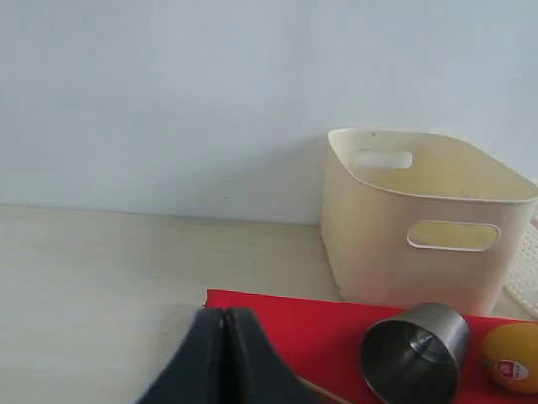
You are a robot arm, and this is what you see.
Q1. On a round trip from its current spot to the cup and back, does the gripper's outbound leg head left in the camera view?
A1. No

Q2. If the cup were removed, would the number of items to the left of the gripper, from the camera's view, go down?
A2. No

